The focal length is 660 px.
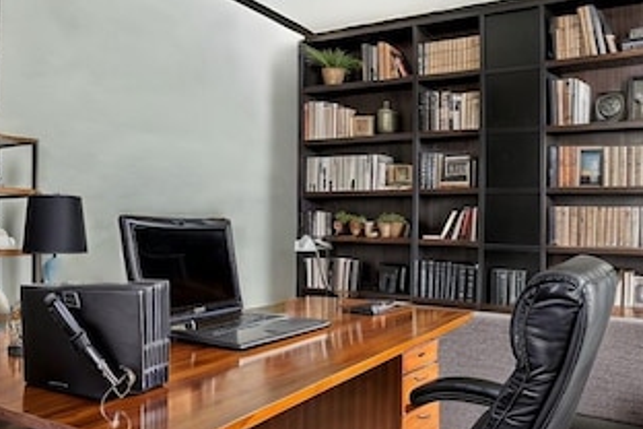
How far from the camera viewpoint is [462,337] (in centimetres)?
440

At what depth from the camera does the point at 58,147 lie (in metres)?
3.43

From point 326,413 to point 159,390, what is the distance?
56.9 inches

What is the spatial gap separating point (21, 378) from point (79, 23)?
276 cm

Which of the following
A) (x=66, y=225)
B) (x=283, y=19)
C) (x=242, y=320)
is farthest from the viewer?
(x=283, y=19)

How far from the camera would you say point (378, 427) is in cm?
247

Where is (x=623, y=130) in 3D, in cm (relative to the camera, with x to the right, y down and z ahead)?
(185, -52, 461)

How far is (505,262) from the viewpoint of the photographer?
15.7 ft

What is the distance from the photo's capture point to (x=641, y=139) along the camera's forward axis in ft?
15.2

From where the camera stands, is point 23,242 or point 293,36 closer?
point 23,242

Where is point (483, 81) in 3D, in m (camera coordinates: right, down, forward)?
(1.04, -0.89, 4.76)

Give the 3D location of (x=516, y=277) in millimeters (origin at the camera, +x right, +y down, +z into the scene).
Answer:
(1256, 429, 4703)

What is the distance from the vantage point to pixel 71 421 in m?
1.05

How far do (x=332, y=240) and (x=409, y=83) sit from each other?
1292 mm

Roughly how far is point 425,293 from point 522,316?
12.0 feet

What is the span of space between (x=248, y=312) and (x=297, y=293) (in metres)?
3.12

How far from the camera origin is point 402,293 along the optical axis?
5053mm

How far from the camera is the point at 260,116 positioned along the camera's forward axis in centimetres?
518

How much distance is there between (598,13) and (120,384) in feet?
14.0

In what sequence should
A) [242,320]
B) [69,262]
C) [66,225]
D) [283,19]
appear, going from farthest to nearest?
[283,19] > [69,262] > [66,225] > [242,320]

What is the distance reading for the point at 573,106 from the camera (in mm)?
4583

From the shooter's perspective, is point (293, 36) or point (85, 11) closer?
point (85, 11)

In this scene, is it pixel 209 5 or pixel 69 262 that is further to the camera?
pixel 209 5
